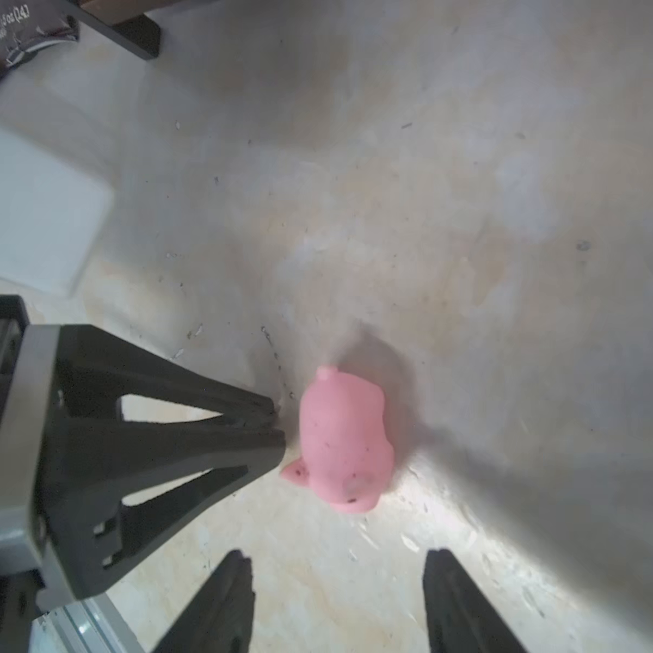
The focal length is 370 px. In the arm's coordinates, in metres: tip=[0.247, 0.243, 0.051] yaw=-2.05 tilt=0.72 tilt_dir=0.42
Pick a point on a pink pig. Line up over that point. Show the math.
Pink pig: at (345, 463)
Spot straight below the gripper: (421, 494)
Error right in the image ≈ -0.016 m
Error up in the image ≈ 0.014 m
Image right, in the arm's axes = (cos(yaw), sin(yaw)) = (cos(-2.05), sin(-2.05)) = (-0.461, -0.887)
Image up, in the arm's axes = (-sin(yaw), cos(yaw)) = (0.887, -0.461)
Move = error right * image right + error up * image up = -0.016 * (-0.461, -0.887) + 0.014 * (0.887, -0.461) = (0.020, 0.008) m
New position = tip + move = (0.247, 0.243) + (0.020, 0.008) = (0.267, 0.251) m
Distance to move = sqrt(0.020^2 + 0.008^2) = 0.022 m
Already lined up (within 0.02 m)? 0.022 >= 0.02, so no
